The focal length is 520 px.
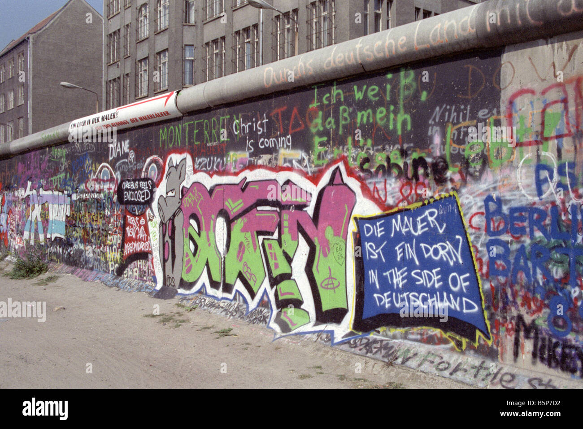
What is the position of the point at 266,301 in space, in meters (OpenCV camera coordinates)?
(-0.34, 1.17, 6.95)

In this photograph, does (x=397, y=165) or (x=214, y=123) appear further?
(x=214, y=123)

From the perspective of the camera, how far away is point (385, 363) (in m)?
5.17

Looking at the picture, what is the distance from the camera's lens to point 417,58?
5.20m

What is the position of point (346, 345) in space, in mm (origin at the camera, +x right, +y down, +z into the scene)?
(606, 1431, 5664)

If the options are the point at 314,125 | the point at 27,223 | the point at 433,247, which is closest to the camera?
the point at 433,247

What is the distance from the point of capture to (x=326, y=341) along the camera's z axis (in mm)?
5891

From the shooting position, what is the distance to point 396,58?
5.35 metres

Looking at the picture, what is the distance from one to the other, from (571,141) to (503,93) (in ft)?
2.42

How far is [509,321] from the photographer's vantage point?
4473mm

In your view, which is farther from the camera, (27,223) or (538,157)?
(27,223)

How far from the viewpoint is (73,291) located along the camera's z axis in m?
10.5

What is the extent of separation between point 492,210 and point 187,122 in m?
5.59

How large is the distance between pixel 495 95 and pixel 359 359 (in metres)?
2.91

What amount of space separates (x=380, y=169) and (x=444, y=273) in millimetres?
1291

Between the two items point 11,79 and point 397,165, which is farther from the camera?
point 11,79

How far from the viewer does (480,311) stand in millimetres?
4656

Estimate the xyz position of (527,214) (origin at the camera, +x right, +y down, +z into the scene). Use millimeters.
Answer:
(1988, 2, 4355)

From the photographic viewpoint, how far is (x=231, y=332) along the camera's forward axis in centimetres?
682

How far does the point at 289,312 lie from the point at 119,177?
18.7 ft

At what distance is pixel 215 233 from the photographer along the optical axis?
7.94 m

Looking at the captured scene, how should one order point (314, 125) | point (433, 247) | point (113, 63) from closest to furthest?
point (433, 247), point (314, 125), point (113, 63)
